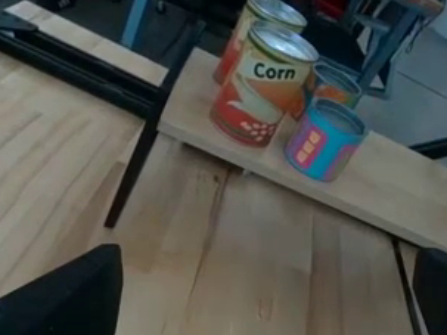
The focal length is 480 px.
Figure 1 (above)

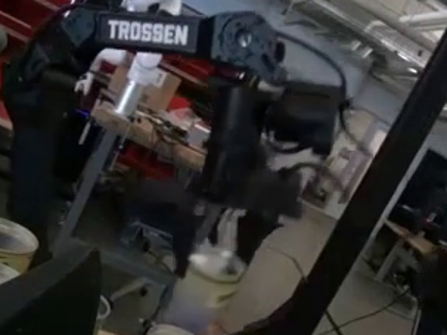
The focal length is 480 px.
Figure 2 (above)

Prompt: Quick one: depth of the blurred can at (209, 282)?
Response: 49.2 cm

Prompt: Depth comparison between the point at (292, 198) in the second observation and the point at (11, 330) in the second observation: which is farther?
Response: The point at (292, 198) in the second observation

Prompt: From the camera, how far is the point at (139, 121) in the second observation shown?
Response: 219.0 cm

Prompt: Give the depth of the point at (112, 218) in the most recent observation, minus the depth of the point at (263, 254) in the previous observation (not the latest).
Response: 217.1 cm

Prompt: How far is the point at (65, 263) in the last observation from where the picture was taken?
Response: 9.2 cm

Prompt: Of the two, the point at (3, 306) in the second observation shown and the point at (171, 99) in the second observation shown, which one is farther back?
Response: The point at (171, 99) in the second observation shown

